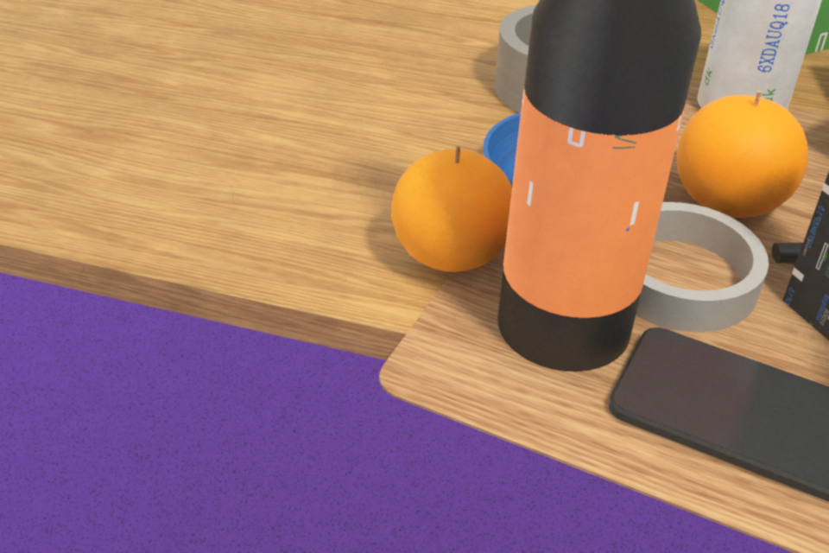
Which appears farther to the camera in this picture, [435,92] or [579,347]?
[435,92]

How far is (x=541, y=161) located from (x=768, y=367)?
0.590 feet

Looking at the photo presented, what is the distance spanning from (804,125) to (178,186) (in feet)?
1.506

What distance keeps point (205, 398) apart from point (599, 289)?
1.270m

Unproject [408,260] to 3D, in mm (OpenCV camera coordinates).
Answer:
(-4, -10, 616)

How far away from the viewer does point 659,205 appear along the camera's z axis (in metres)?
0.495

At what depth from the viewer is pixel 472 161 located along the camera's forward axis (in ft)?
1.895

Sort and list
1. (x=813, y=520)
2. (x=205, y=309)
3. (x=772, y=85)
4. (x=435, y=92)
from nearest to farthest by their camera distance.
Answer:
(x=813, y=520)
(x=205, y=309)
(x=772, y=85)
(x=435, y=92)

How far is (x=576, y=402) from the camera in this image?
0.528 meters

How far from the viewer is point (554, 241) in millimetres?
493

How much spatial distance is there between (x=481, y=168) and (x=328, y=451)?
3.600ft

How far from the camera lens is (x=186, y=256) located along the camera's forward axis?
0.613 m

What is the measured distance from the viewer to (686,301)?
0.558 meters

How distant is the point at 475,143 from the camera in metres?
0.721

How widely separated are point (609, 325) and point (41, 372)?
1.405m

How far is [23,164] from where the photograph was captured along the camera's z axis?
2.237 feet

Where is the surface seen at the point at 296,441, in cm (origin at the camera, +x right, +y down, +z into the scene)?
(-19.0, 26.6, 161.5)

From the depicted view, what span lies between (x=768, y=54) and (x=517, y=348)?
308 millimetres

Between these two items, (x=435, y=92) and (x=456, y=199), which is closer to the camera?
(x=456, y=199)

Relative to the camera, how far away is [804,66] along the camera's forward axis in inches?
32.50

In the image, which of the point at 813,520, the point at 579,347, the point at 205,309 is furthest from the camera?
the point at 205,309

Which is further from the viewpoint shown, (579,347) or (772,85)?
(772,85)

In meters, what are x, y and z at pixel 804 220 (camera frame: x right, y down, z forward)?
(0.256, -0.037, 0.658)
